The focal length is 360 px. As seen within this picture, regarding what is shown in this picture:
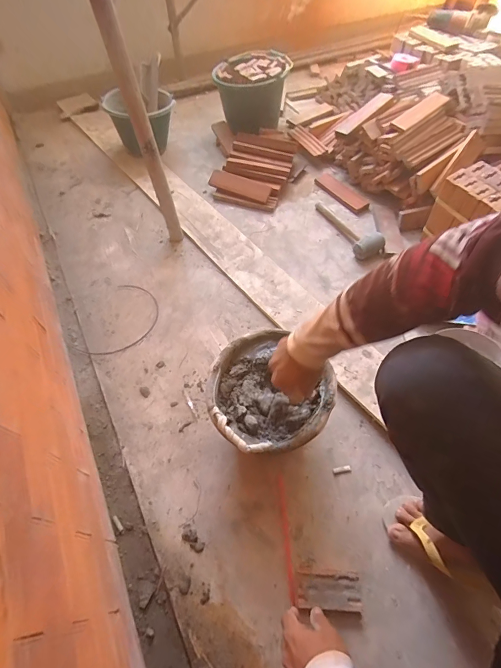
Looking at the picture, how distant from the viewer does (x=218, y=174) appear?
127.9cm

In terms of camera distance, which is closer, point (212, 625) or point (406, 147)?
point (212, 625)

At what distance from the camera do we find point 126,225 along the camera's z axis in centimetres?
122.7

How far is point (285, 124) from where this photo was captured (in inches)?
61.78

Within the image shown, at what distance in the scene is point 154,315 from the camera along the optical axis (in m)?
0.995

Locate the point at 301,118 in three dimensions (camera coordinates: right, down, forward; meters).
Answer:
(0.229, -0.960, 1.588)

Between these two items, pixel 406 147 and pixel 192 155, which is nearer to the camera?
pixel 406 147

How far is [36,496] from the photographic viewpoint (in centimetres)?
47.5

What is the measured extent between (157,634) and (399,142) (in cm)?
139.3

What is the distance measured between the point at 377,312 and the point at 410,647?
1.878 ft

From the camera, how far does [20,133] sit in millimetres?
1574

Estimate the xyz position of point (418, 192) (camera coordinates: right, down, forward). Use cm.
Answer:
(53.7, -45.1, 114.1)

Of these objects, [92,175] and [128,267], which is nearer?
[128,267]

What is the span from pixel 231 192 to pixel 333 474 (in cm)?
98.6

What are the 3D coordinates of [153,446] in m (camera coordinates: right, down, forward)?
(-0.217, 0.251, 0.798)

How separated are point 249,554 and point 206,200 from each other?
1.095 meters

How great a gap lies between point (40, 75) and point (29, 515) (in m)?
1.941

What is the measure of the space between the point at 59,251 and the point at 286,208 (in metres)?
0.768

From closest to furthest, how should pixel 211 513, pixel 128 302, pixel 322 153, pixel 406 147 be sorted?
pixel 211 513, pixel 128 302, pixel 406 147, pixel 322 153

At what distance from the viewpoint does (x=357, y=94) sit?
1.471 metres

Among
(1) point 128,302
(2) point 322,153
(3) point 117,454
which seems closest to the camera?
(3) point 117,454

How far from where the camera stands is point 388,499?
720mm

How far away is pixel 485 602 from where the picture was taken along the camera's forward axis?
0.595 m
